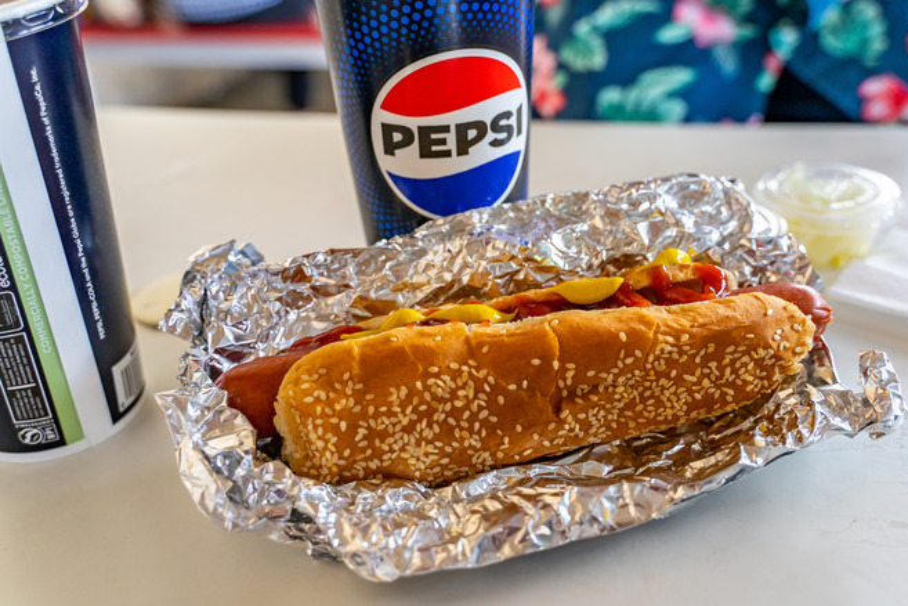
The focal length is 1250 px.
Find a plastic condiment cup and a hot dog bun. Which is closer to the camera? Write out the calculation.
Plastic condiment cup: pixel (831, 208), depth: about 50.3 cm
Hot dog bun: pixel (528, 385), depth: about 38.9 cm
Compare the depths: 38.9 < 50.3
Closer: hot dog bun
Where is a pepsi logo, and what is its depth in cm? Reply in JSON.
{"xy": [452, 130], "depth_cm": 41.9}
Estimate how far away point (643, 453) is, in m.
0.41
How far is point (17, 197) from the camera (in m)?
0.36
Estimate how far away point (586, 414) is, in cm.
39.5
